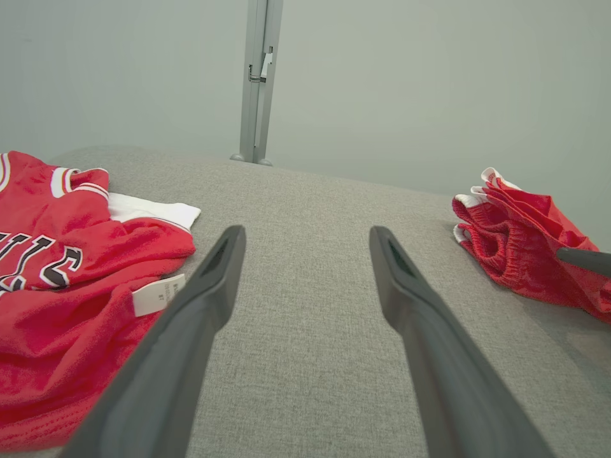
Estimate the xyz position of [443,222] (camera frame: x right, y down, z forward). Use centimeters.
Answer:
(16.8, -0.8, 38.0)

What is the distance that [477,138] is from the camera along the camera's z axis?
68.5 cm

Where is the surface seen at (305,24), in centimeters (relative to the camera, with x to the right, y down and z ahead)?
(0.1, -40.0, 58.6)

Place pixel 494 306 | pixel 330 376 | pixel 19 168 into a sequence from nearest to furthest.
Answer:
1. pixel 330 376
2. pixel 494 306
3. pixel 19 168

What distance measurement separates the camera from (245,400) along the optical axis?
0.593 ft

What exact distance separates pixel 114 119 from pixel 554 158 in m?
1.011

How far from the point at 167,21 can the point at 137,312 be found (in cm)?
63.5

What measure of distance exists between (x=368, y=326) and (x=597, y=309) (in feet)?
0.668

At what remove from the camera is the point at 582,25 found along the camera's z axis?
549mm

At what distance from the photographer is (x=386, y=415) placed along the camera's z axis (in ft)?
0.619

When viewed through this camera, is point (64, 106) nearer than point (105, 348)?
No

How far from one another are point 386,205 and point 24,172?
40.8 cm

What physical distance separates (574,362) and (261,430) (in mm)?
240

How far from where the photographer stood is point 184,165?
16.03 inches

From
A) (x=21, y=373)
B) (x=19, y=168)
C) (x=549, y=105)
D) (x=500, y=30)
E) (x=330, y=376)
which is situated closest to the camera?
(x=21, y=373)

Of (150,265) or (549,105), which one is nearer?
(150,265)

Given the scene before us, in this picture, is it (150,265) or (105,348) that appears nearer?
(105,348)

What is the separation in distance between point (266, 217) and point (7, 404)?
229mm

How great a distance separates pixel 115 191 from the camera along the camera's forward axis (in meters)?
0.323

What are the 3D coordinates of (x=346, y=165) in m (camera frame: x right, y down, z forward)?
(0.099, -0.154, 0.742)

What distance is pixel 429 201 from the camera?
437mm

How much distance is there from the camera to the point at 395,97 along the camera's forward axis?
2.134 ft

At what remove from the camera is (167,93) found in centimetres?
65.8
